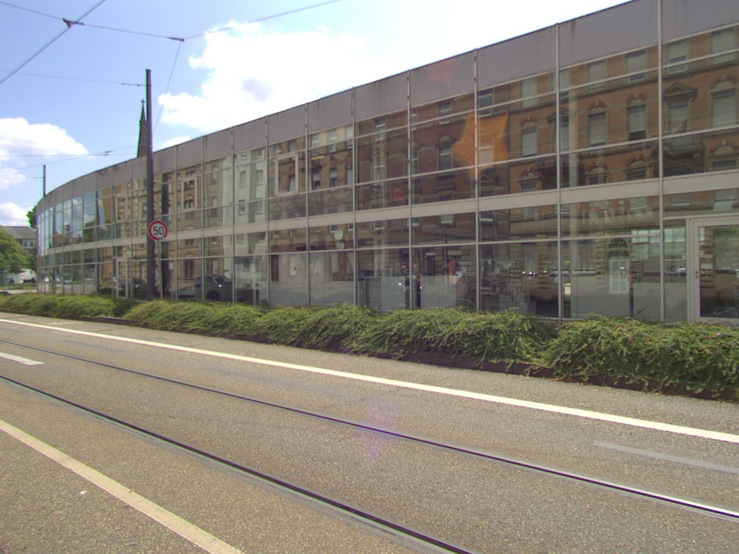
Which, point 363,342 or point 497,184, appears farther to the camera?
point 497,184

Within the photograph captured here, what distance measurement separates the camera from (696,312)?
10.8m

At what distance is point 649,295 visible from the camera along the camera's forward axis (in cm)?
1223

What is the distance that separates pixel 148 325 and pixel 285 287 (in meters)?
5.50

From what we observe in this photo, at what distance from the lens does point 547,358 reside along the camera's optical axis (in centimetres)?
797

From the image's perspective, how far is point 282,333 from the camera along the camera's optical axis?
11.5 metres

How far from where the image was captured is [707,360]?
6.51 meters

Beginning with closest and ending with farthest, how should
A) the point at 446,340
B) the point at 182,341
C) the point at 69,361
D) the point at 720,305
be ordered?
1. the point at 446,340
2. the point at 69,361
3. the point at 720,305
4. the point at 182,341

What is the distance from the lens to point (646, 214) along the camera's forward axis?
1369 inches

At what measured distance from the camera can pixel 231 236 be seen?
824 inches

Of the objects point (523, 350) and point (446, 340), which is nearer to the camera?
point (523, 350)

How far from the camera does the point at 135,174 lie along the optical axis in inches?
1034

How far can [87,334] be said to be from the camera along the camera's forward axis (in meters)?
14.1

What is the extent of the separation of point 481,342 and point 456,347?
43cm

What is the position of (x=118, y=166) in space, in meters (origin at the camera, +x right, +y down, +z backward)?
(-13.04, -5.57, -27.49)

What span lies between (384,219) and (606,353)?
373 inches

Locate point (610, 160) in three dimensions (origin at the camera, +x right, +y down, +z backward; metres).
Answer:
(9.87, -4.63, -21.78)

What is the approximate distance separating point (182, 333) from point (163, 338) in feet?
2.35

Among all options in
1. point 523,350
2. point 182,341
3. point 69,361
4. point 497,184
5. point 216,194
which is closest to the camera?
point 523,350

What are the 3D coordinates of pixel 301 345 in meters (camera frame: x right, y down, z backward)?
(-1.40, 1.35, -10.92)

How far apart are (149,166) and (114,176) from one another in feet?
15.2

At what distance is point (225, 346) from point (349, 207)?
726 cm

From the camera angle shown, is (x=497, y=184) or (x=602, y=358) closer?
(x=602, y=358)
